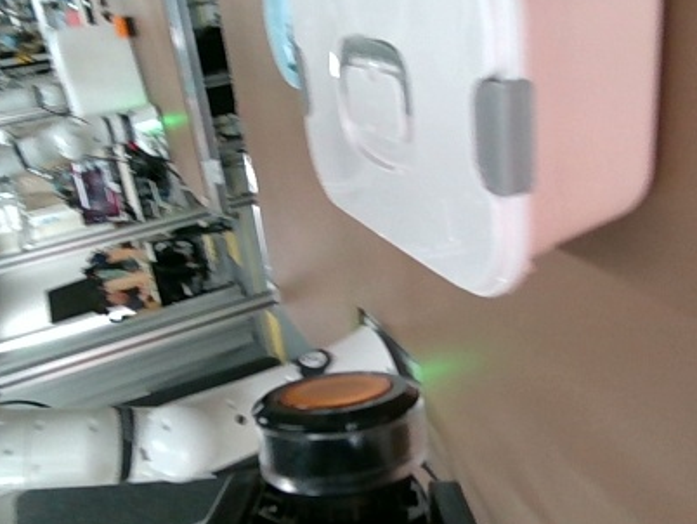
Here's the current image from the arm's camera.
Q1. The point at (x=569, y=195) from the point at (x=690, y=111), distance?
(A) 9.8 cm
(B) 6.2 cm
A1. (A) 9.8 cm

Q2. Estimate the distance from the camera to the point at (x=569, y=195).
(A) 42.4 cm
(B) 9.4 cm
(C) 89.8 cm
(D) 20.0 cm
A2. (A) 42.4 cm

Q3. Please identify which of the point at (x=292, y=275) and the point at (x=543, y=146) is nearest the camera.
(A) the point at (x=292, y=275)
(B) the point at (x=543, y=146)
A3. (B) the point at (x=543, y=146)

Q4. Work out how far the point at (x=545, y=304) is from the camera's viewpoint.
(A) 31.7 cm
(B) 63.9 cm
(C) 128.8 cm
(D) 15.7 cm
A4. (B) 63.9 cm

Q5. At what distance from the camera does the point at (x=690, y=111) appear?
(A) 42.3 cm
(B) 75.1 cm
(C) 23.9 cm
A5. (A) 42.3 cm

Q6. Estimate how far from the lens the point at (x=319, y=63) is.
(A) 58.7 cm
(B) 247.4 cm
(C) 507.7 cm
(D) 120.5 cm
A6. (A) 58.7 cm

Q7. distance camera the point at (x=559, y=353)
(A) 37.9 cm
(B) 63.9 cm
(C) 107.9 cm
A7. (B) 63.9 cm

